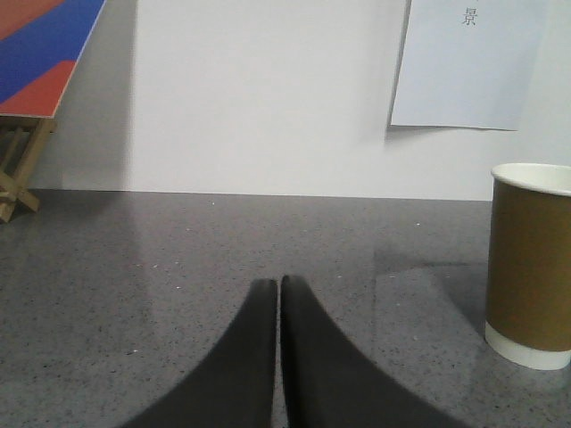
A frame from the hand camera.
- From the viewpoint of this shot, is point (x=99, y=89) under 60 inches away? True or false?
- True
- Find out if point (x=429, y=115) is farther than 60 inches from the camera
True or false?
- False
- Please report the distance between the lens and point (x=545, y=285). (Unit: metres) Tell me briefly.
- The camera sees point (x=545, y=285) at a depth of 0.292 metres.
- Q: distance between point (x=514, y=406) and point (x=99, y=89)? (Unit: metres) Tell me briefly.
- The direct distance between point (x=514, y=406) and point (x=99, y=89) works out to 0.627 metres.
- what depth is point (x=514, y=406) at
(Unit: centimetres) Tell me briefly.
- From the viewpoint of this photo, point (x=514, y=406) is 27.5 centimetres away.
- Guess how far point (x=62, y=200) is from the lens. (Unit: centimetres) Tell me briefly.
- The distance from the camera to point (x=62, y=200) is 64.1 centimetres.
